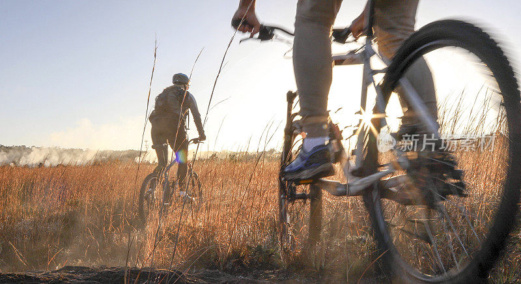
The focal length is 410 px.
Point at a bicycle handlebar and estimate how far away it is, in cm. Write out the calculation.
Position in the image: (271, 32)
Endpoints: (232, 25), (350, 34)
Span in the image = √((350 − 232)² + (34 − 25)²) = 118 px
Physical span ≈ 52.9 cm
Distance = focal length × physical span / span in the image = 410 × 52.9 / 118 = 183.8 cm
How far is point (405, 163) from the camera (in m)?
1.27
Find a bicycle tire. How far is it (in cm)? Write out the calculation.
Position in the image: (289, 208)
Endpoints: (289, 116), (305, 245)
Span in the image = √((305 − 289)² + (245 − 116)²) = 130 px
Physical span ≈ 59.3 cm
Distance = focal length × physical span / span in the image = 410 × 59.3 / 130 = 187.0 cm
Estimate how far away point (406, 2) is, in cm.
149.9
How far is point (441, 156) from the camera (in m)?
1.19
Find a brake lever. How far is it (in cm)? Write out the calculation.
Position in the image: (262, 34)
Endpoints: (239, 42), (274, 30)
Span in the image = √((274 − 239)² + (42 − 30)²) = 37 px
Physical span ≈ 16.6 cm
Distance = focal length × physical span / span in the image = 410 × 16.6 / 37 = 183.9 cm
